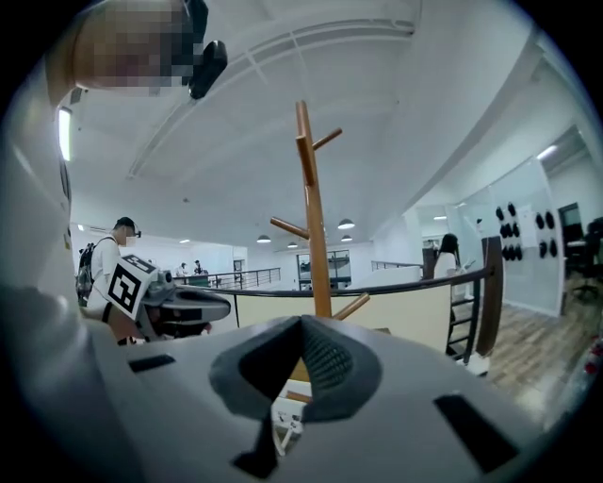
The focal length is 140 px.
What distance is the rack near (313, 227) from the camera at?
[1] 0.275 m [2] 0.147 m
[1]
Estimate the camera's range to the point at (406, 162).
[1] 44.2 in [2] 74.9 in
[2]
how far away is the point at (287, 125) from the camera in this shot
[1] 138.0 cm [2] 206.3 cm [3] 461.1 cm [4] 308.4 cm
[2]
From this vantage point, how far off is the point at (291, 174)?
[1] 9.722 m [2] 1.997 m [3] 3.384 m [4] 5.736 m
[3]
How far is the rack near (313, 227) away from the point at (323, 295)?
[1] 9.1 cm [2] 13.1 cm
[2]
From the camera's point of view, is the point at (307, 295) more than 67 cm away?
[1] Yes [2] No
[1]
